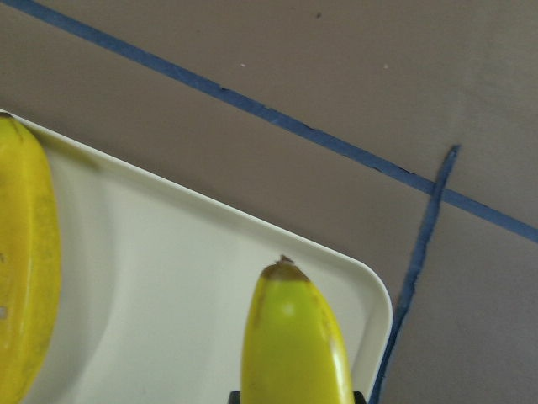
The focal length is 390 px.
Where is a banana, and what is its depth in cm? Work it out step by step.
Pixel: (30, 281)
Edge pixels: (30, 132), (30, 387)
Size in pixels = 387 - 132 = 255 px
Physical size ≈ 14.0 cm
Distance from the camera = focal length · physical size / size in pixels = 390 · 14.0 / 255 = 21.4 cm
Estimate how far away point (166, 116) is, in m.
0.26
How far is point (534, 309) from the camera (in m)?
0.28
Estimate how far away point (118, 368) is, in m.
0.23
